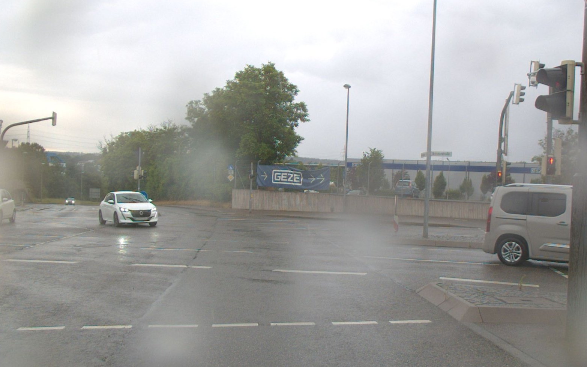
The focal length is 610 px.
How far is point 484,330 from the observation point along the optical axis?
6803 millimetres

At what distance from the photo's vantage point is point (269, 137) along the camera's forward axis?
50.1 metres

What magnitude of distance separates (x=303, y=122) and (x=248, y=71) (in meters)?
6.22

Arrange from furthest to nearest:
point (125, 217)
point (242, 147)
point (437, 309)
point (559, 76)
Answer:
point (242, 147)
point (125, 217)
point (437, 309)
point (559, 76)

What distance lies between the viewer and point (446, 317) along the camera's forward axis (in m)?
7.37

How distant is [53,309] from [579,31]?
22.8ft

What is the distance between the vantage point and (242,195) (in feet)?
152

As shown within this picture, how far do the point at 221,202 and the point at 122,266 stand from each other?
4250 centimetres

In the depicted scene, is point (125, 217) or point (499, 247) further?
point (125, 217)

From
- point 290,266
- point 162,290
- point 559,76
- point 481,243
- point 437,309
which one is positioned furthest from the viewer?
point 481,243

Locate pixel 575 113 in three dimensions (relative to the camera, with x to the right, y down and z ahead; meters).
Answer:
(2.92, -0.69, 6.25)

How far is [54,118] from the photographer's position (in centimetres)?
4142

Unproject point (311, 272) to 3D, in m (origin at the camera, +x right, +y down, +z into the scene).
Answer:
(0.33, 1.59, 11.34)

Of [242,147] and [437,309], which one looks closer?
[437,309]

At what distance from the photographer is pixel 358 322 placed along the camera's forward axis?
23.2ft

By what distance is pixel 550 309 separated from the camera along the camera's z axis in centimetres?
750

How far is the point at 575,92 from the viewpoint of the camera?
246 inches

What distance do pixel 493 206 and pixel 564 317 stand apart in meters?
7.27

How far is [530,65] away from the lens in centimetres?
653

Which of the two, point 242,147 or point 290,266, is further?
point 242,147

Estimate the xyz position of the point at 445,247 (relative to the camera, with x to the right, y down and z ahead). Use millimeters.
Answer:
(4386, 1768, 17468)

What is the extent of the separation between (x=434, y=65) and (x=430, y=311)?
1355 centimetres

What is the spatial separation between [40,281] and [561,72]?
845cm
